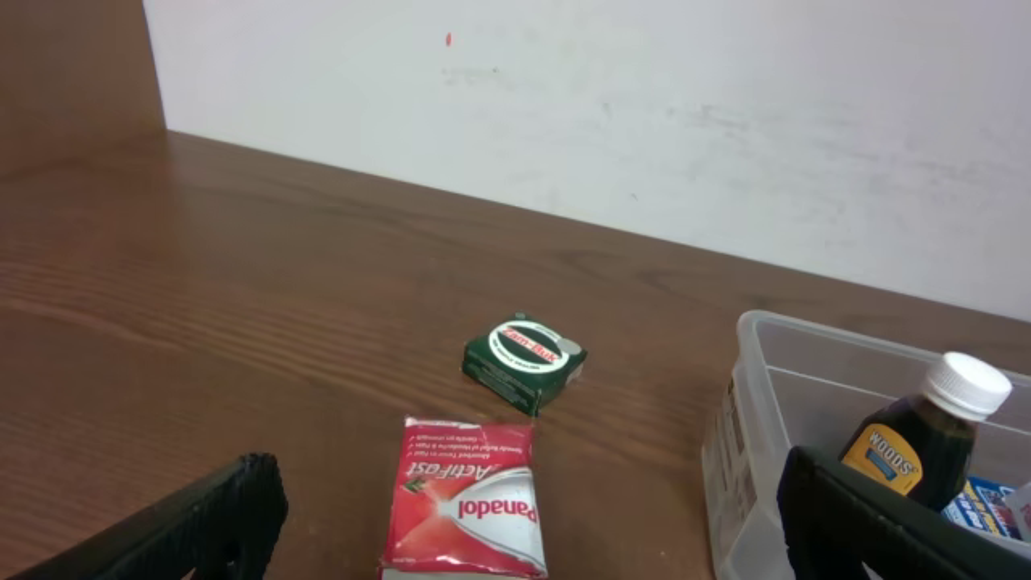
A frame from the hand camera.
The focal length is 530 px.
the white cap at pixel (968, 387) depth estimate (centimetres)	24.7
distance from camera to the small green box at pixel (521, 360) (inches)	13.5
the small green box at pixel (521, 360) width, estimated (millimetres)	63
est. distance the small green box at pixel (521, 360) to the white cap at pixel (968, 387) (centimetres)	23.4
